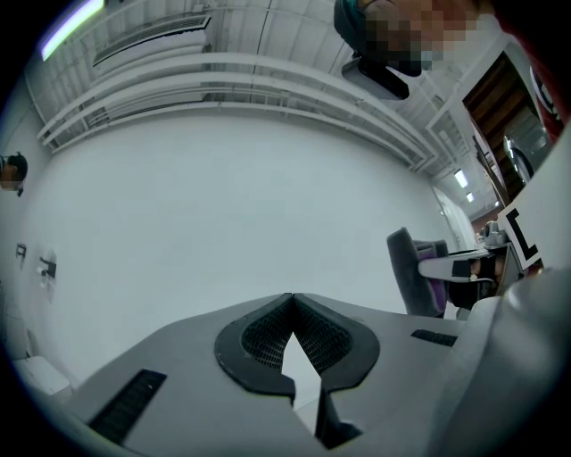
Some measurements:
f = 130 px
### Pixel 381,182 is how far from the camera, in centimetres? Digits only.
111.6

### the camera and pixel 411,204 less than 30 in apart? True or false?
false

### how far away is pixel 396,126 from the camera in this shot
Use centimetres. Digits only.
112.4

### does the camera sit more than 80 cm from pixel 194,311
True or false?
false

